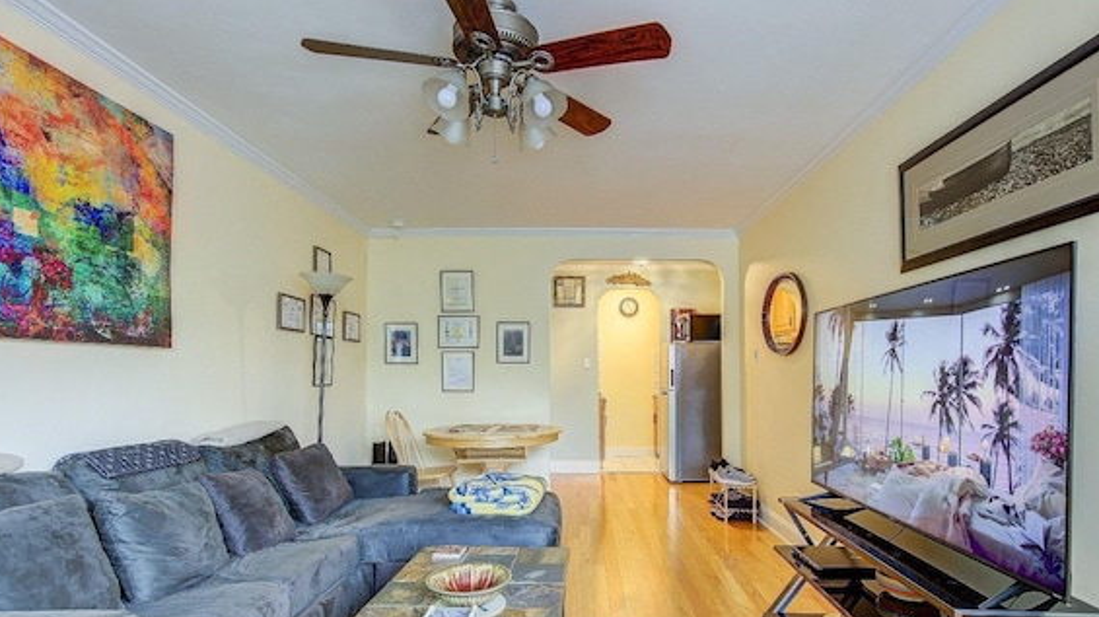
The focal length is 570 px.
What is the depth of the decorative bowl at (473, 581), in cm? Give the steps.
Edges: (424, 582), (509, 582)
Physical size ~ 26.4 cm
Size in pixels = 509 - 424 = 85 px
Depth = focal length * physical size / size in pixels = 570 * 26.4 / 85 = 177.0 cm
